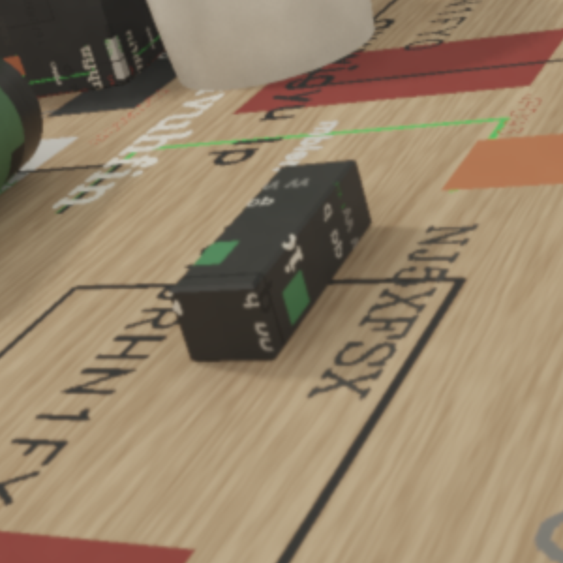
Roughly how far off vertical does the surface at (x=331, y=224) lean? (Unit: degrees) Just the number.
0
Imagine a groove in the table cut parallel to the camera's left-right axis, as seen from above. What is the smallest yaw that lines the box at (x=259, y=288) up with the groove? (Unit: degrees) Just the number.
67
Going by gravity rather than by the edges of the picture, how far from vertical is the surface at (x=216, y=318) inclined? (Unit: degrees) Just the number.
0
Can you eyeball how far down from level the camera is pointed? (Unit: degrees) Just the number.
25
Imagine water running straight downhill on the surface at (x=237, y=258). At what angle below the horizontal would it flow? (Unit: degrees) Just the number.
0
